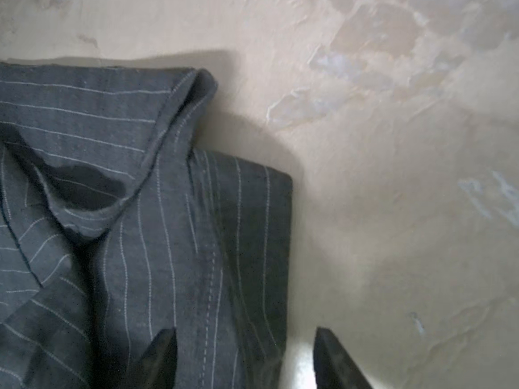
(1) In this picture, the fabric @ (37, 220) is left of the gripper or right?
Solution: left
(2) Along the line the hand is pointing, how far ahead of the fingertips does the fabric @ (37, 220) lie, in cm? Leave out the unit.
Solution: 6.6
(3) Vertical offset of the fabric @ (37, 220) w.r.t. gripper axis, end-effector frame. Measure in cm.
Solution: 0.2 up
